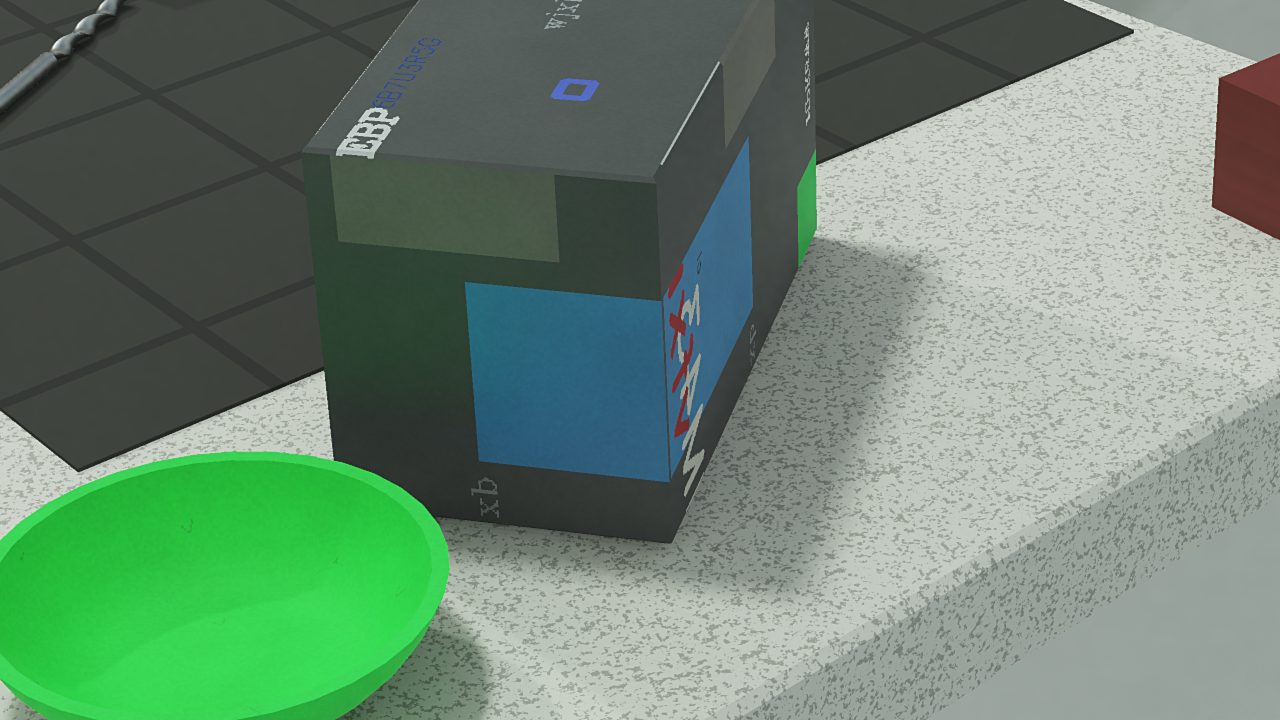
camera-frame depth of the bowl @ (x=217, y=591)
Roughly 56.9 centimeters.
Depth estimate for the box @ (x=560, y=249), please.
Roughly 55.5 centimeters.
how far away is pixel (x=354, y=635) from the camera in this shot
Roughly 55.5 centimeters.
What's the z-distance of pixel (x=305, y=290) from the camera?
Roughly 66.8 centimeters.
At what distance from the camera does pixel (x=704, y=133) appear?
Roughly 57.4 centimeters.
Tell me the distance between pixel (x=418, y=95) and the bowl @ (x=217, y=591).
Roughly 9.5 centimeters.
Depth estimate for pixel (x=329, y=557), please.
Roughly 56.9 centimeters.
